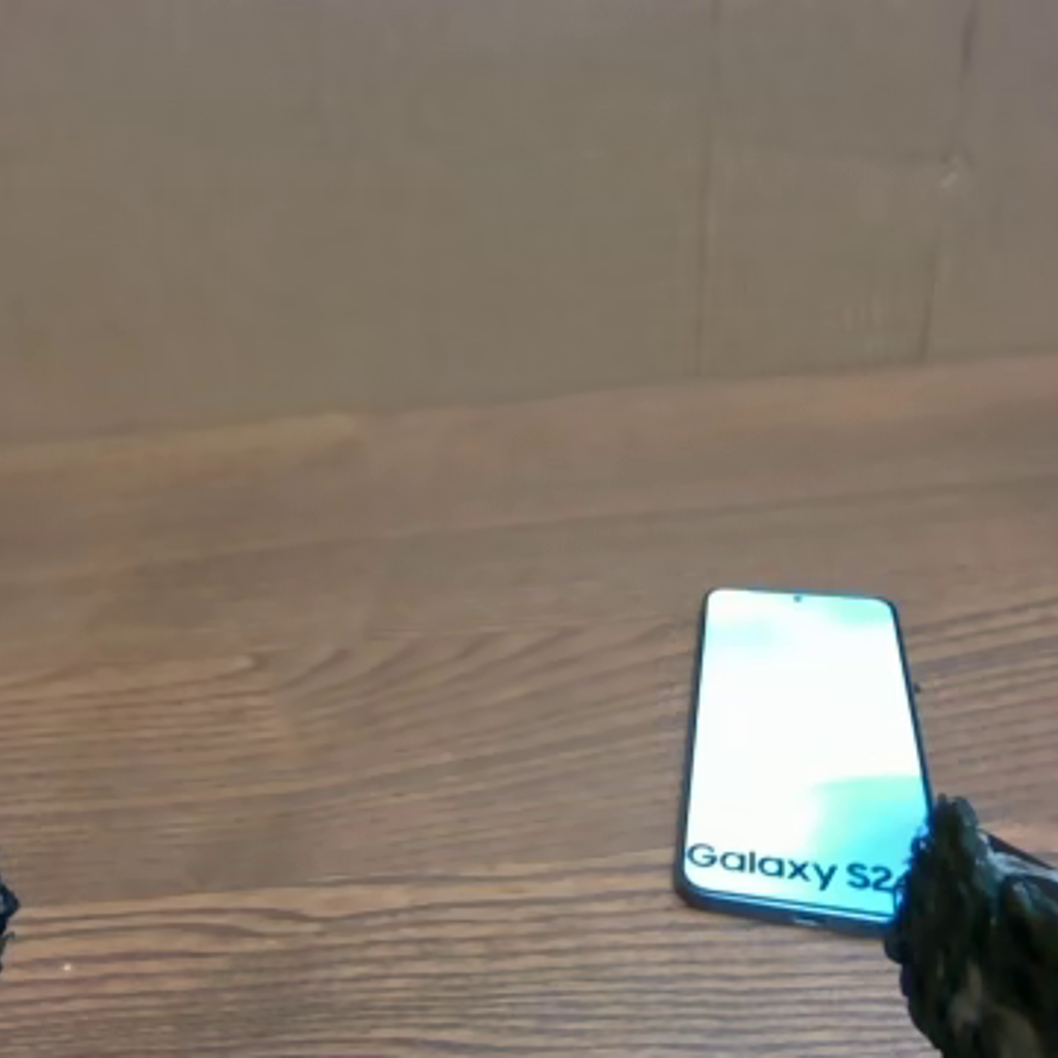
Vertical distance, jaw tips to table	6.6 in
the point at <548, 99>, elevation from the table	7.1 in
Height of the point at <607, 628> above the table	0.0 in
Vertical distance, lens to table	9.6 in
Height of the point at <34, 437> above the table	0.6 in
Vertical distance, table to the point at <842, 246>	3.3 in
